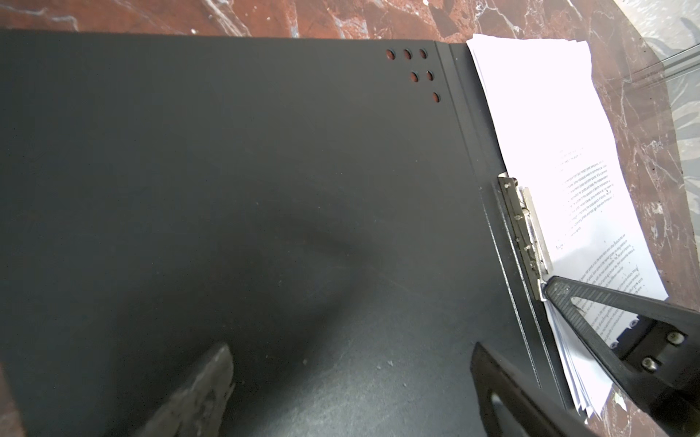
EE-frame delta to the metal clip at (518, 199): right 5.4 inches, up 0.5 inches, forward 4.7 inches
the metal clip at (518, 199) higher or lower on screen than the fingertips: higher
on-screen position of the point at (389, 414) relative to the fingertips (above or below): below
